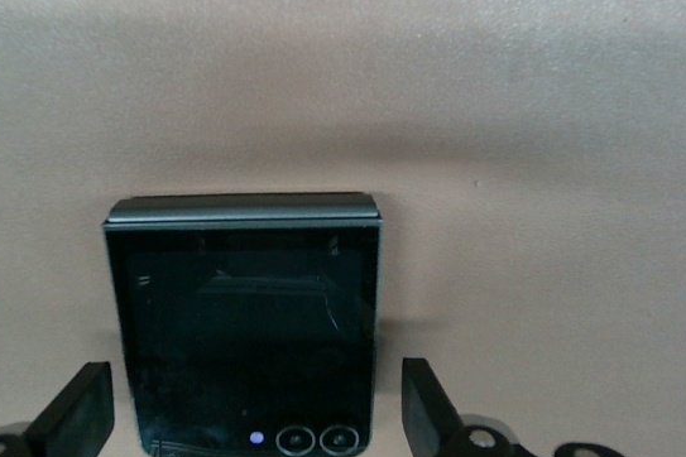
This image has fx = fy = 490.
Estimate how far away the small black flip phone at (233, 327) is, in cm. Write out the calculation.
Actual size ≈ 6.9 cm
Edges: (122, 331), (375, 324)
Size in the image = √((375 − 122)² + (331 − 324)²) = 253 px
Distance = focal length × actual size ÷ size in the image = 490 × 6.9 ÷ 253 = 13.4 cm
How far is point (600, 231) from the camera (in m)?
0.14
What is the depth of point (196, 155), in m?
0.13
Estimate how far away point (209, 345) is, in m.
0.13
